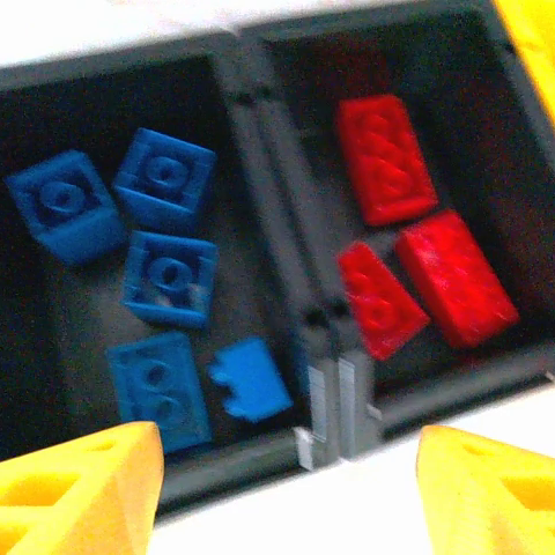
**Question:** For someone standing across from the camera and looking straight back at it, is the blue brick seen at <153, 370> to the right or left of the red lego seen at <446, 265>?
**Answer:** Right

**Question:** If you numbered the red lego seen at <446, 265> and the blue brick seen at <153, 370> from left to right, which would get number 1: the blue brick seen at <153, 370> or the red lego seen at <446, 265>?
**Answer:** The blue brick

